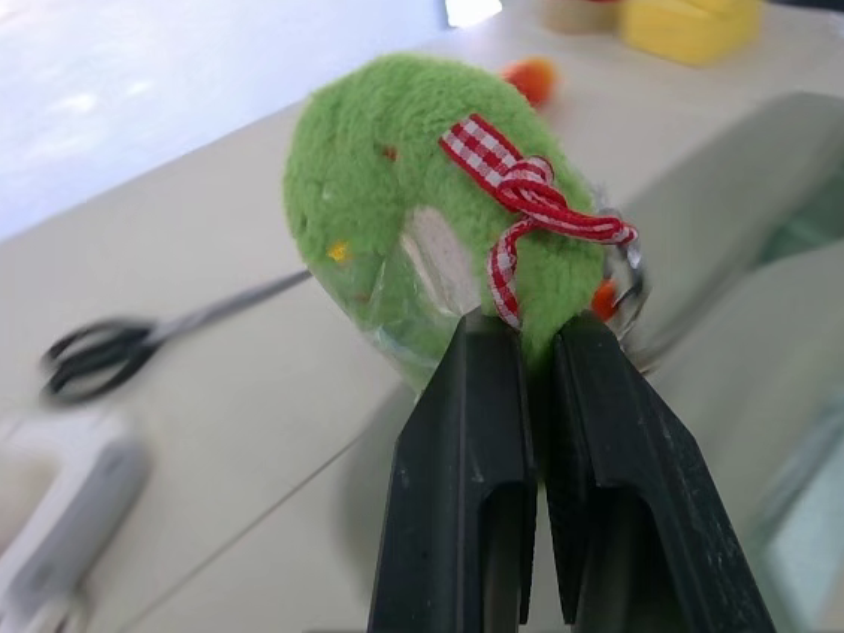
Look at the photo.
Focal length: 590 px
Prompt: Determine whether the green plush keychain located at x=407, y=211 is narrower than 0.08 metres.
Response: Yes.

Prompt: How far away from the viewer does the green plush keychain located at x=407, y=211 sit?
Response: That's 94 millimetres.

